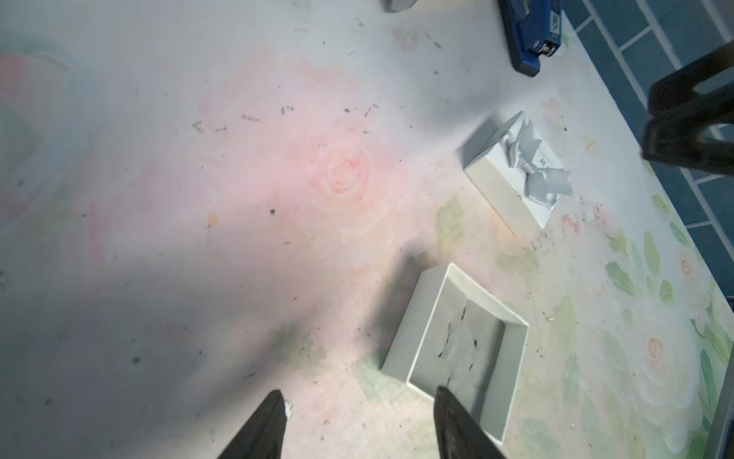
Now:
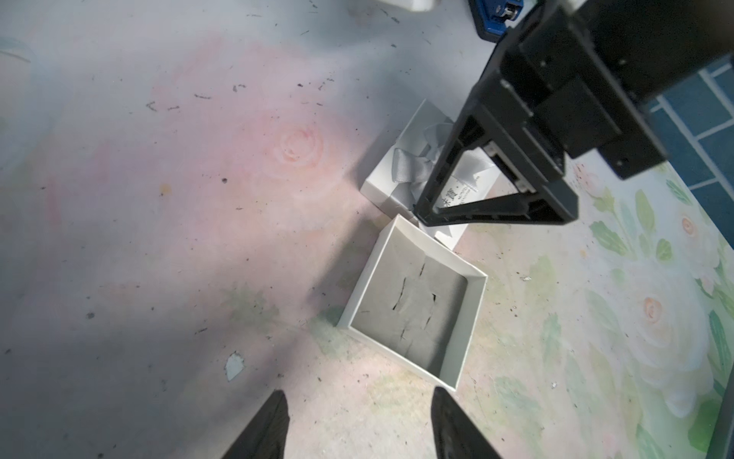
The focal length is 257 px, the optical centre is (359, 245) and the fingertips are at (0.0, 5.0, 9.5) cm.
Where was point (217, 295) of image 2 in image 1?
[265, 337]
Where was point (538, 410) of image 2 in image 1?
[558, 451]
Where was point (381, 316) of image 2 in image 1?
[429, 364]
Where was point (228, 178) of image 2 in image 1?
[276, 210]
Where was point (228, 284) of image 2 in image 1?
[276, 325]
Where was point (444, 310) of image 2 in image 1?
[484, 356]
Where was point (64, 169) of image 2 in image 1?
[106, 194]
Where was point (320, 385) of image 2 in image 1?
[365, 431]
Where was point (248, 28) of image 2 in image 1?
[296, 45]
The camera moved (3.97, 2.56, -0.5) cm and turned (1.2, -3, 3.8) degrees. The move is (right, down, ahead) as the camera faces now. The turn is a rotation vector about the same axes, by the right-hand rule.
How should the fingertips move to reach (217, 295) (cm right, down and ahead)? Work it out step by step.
Same point in image 1: (265, 337)
Lens distortion: small
With the camera's turn undone = (265, 337) rotated by (-1.2, 3, -3.8) degrees = (286, 347)
Parallax in x = 286 - 217 = 69 px
Pixels from centre = 286 - 359 = -73 px
Depth = (focal length * move right - pixels from centre * move ahead) / parallax = (257 * 3.97 - (-73) * (-0.5)) / 69 = (1020.29 - 36.5) / 69 = 983.79 / 69 = 14.3 cm
Right of the camera ~ -7.9 cm
Down from the camera ~ 2.6 cm
Offset = (right, down, depth) - fingertips = (-7.9, 2.6, 14.3) - (0.0, 5.0, 9.5) = (-7.9, -2.4, 4.8) cm
If I closed now, would that point be between the fingertips? no
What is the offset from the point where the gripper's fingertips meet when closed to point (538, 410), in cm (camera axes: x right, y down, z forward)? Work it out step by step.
Same point in image 1: (558, 451)
Lens distortion: small
With the camera's turn undone = (558, 451) rotated by (-1.2, 3, -3.8) degrees = (599, 455)
Parallax in x = 599 - 538 = 61 px
Pixels from centre = 599 - 359 = 240 px
Depth = (focal length * move right - pixels from centre * move ahead) / parallax = (257 * 3.97 - 240 * (-0.5)) / 61 = (1020.29 - (-120)) / 61 = 1140.29 / 61 = 18.7 cm
Right of the camera ~ 13.1 cm
Down from the camera ~ 11.2 cm
Offset = (right, down, depth) - fingertips = (13.1, 11.2, 18.7) - (0.0, 5.0, 9.5) = (13.1, 6.2, 9.2) cm
If I closed now, would that point be between the fingertips? no
